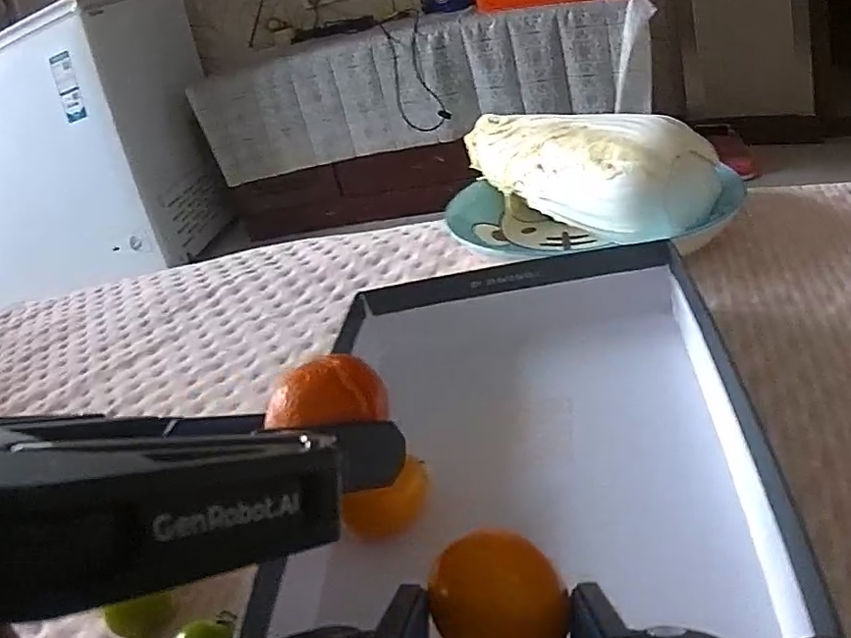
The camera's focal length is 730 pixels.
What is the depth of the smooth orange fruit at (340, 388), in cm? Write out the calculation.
True size ≈ 3.4 cm
Opposite edges: (272, 395), (384, 384)
Size in the image = √((384 − 272)² + (395 − 384)²) = 113 px
Depth = focal length × true size / size in the image = 730 × 3.4 / 113 = 22.0 cm
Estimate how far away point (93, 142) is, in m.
1.598
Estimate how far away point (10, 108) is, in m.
1.526
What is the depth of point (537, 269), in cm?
38.2
